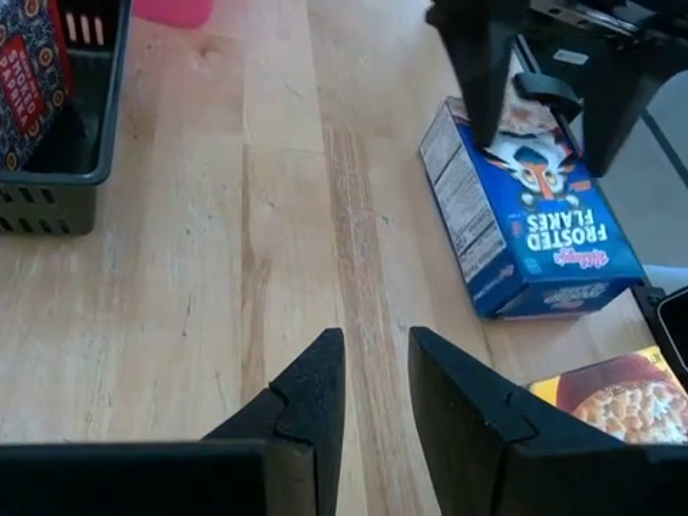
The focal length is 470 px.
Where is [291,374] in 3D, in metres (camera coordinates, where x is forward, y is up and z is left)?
(0.079, -0.020, 0.009)

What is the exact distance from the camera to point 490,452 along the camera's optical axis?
0.063 meters

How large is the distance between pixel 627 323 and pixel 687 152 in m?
2.349

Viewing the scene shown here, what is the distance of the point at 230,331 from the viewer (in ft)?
0.639

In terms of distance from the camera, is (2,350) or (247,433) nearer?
(247,433)

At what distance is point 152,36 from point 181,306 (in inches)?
7.34

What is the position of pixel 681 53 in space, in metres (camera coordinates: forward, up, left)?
(0.250, 0.108, -0.179)

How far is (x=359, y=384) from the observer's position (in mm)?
199

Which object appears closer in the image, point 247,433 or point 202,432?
point 247,433

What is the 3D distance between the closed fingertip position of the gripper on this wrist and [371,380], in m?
0.098

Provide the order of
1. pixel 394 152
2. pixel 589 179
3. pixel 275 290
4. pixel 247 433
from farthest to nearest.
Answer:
pixel 394 152 → pixel 589 179 → pixel 275 290 → pixel 247 433

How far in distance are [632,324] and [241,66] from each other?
279 mm

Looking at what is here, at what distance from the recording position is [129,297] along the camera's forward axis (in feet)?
0.623

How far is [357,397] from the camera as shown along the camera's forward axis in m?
0.196

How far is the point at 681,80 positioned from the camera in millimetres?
2516

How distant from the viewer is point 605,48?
27.0cm

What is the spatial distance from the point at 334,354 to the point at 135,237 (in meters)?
0.151

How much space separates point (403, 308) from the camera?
227mm

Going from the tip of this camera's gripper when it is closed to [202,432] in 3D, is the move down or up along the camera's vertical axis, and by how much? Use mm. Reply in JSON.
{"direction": "down", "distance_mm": 45}

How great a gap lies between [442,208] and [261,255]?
0.110m

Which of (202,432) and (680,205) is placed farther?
(680,205)

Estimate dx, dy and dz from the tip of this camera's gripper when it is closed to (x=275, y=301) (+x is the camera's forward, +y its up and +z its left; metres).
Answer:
(0.099, 0.000, 0.038)

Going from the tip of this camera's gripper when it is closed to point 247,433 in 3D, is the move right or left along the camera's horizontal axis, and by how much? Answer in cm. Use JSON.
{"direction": "left", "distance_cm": 2.0}

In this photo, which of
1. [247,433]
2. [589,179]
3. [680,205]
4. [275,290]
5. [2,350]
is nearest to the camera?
[247,433]

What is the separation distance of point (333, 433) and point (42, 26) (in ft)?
0.689

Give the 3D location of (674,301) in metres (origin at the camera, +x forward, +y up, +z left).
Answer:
(0.254, -0.024, -0.179)

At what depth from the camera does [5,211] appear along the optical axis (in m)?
0.167
